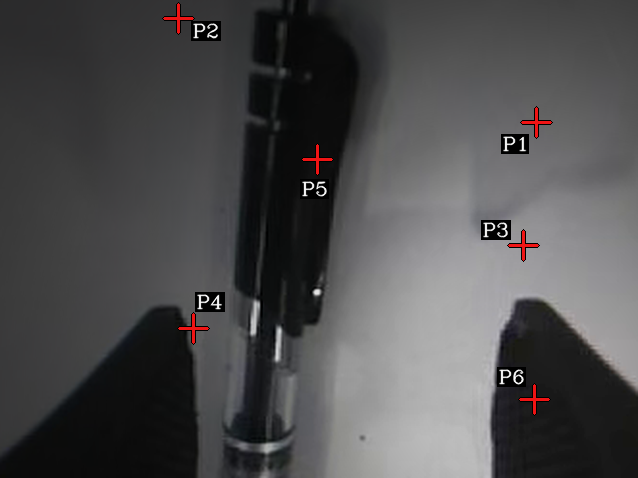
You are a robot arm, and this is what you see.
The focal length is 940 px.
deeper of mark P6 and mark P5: mark P5
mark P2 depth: 13.7 centimeters
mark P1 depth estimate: 14.4 centimeters
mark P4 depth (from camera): 15.3 centimeters
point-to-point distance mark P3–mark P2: 6.4 centimeters
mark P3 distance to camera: 15.0 centimeters
